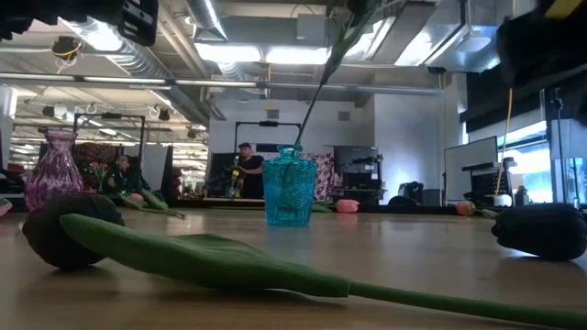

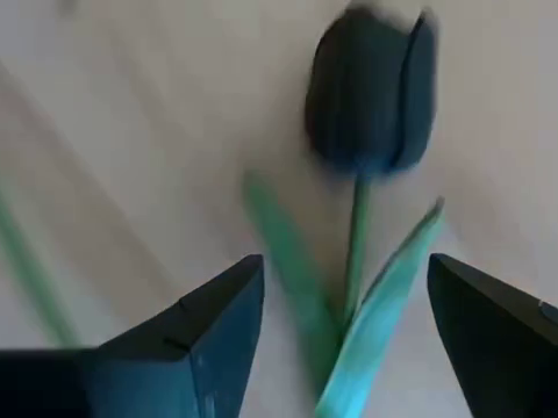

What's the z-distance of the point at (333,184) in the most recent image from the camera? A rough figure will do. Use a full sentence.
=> The point at (333,184) in the most recent image appears at a camera distance of 0.12 m.
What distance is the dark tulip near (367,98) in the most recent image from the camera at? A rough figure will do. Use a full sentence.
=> The scene depth at the dark tulip near (367,98) in the most recent image is 0.11 m.
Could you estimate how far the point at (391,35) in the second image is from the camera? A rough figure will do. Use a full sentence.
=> The camera sees the point at (391,35) in the second image at a depth of 0.10 m.
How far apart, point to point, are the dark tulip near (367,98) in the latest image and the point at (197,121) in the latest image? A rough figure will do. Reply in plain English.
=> Straight-line distance, the dark tulip near (367,98) in the latest image to the point at (197,121) in the latest image: 0.05 m.
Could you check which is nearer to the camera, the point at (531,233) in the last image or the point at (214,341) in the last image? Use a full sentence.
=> Between the point at (214,341) in the last image and the point at (531,233) in the last image, the nearer to the camera turns out to be the point at (214,341) in the last image.
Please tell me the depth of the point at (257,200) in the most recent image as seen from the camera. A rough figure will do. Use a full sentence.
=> The distance between the lens and the point at (257,200) in the most recent image is 0.13 m.
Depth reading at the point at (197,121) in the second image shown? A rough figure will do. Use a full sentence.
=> The distance from the camera to the point at (197,121) in the second image shown is 0.12 m.
